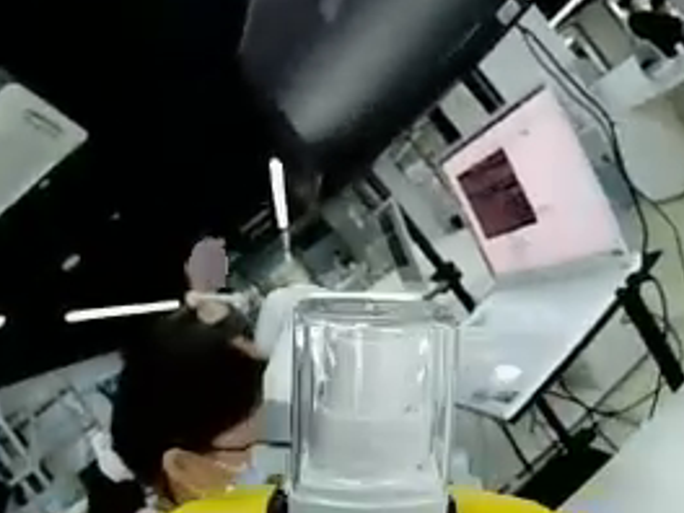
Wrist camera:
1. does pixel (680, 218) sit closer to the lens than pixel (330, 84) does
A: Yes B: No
B
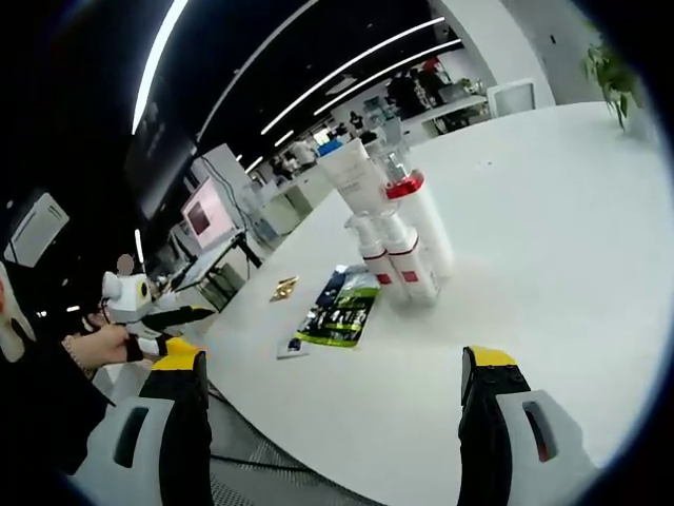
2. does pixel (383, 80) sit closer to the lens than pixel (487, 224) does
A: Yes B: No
B
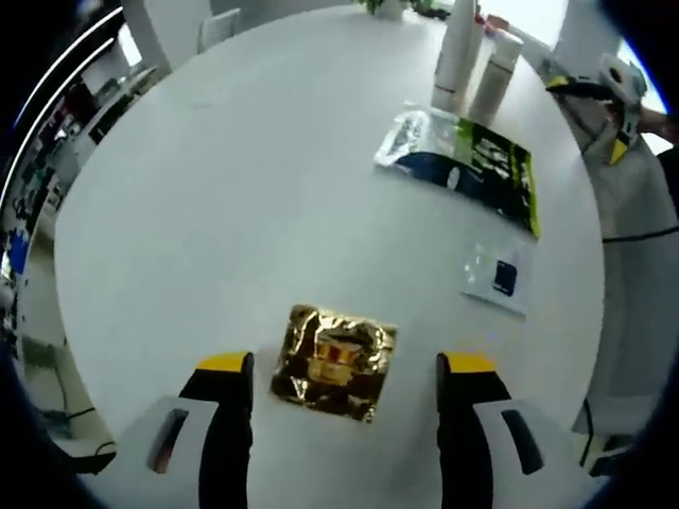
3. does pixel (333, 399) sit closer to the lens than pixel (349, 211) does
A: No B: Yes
B
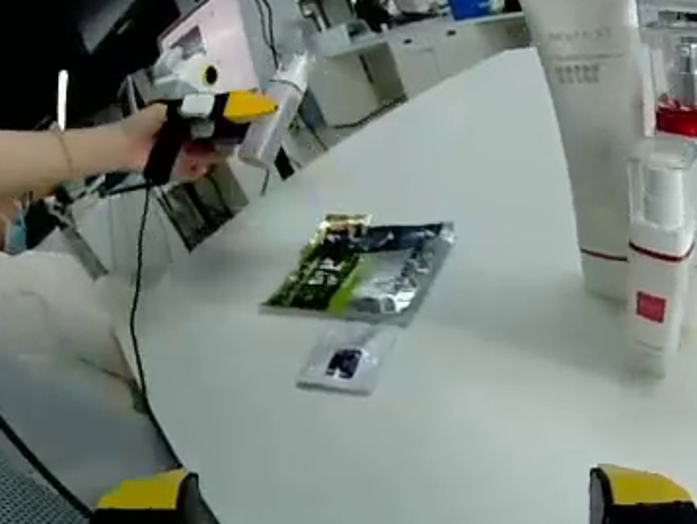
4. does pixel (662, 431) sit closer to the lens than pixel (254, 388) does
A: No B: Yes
B
